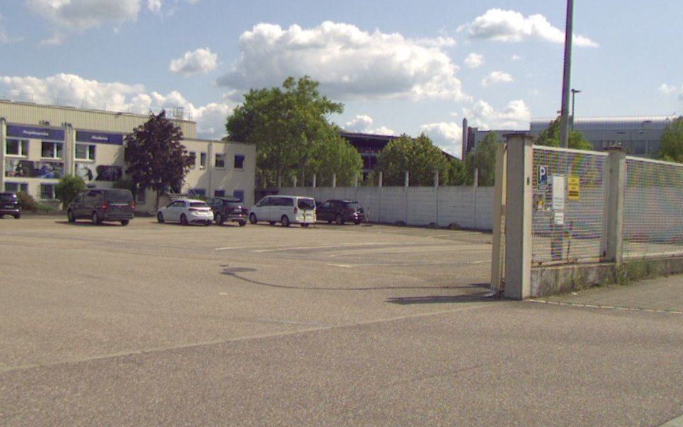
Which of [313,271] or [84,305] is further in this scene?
[313,271]

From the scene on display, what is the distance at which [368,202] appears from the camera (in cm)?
5271

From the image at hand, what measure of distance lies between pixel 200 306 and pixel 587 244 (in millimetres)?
7279

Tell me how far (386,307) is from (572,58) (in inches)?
265

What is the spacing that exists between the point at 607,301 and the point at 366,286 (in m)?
3.74

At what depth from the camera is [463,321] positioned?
912 cm

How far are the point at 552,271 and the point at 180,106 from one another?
6355cm

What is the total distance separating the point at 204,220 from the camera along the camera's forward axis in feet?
130

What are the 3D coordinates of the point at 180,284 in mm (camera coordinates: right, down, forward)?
(-2773, 1180, 11943)

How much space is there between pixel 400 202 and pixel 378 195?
2631 millimetres

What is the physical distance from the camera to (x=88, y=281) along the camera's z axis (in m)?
11.8

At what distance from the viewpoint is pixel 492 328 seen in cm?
865

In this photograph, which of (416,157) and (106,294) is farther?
(416,157)

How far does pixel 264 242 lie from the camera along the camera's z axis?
25.7 metres

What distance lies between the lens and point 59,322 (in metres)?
7.74

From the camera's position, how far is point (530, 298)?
1146 cm

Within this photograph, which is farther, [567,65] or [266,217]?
[266,217]

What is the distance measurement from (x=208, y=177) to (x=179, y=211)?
20658mm

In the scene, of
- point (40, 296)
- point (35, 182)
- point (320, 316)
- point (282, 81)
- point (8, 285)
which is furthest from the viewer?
point (282, 81)

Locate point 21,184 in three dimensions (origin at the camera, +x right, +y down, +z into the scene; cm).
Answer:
(-2305, -199, 4865)

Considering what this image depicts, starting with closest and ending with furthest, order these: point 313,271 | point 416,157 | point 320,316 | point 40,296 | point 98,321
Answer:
point 98,321 < point 320,316 < point 40,296 < point 313,271 < point 416,157

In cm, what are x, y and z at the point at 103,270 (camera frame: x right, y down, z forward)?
(-469, 108, 1350)

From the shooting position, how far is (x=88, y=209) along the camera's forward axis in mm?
34854
